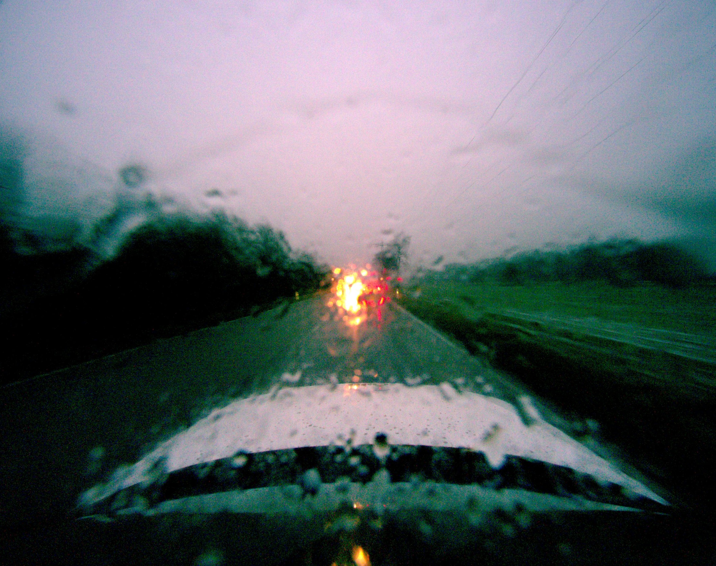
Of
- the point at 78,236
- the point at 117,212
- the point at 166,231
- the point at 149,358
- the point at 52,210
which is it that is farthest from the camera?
the point at 166,231

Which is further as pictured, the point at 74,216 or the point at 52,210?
the point at 74,216

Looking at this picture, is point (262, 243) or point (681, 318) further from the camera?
point (262, 243)

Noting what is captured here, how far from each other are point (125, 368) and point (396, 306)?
68.6 feet

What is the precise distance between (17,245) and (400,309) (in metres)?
21.8

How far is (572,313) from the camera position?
22.0m

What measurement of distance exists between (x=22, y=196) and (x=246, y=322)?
825cm

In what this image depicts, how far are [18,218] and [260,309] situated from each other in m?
9.29

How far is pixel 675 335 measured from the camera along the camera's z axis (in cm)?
1325

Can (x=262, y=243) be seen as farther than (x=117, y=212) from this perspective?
Yes

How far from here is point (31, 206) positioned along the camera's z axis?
9.54 meters

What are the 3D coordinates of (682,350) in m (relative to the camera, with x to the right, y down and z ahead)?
(12.79, 2.72, 10.74)

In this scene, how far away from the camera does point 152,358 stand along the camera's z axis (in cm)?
559

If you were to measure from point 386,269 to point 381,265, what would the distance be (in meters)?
1.44

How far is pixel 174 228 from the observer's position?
15604 mm

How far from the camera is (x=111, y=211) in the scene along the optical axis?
12.7m

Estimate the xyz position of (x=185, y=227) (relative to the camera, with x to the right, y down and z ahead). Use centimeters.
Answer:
(-1054, -319, 1593)

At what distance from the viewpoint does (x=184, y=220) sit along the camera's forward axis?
672 inches

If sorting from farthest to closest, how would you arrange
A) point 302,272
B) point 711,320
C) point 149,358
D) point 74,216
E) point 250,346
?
point 302,272 → point 711,320 → point 74,216 → point 250,346 → point 149,358

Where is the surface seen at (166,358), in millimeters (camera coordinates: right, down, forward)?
(-4084, 1576, 5580)

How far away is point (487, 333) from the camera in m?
7.28

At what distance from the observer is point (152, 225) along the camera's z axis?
13961 millimetres

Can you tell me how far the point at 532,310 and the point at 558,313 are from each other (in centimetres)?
291
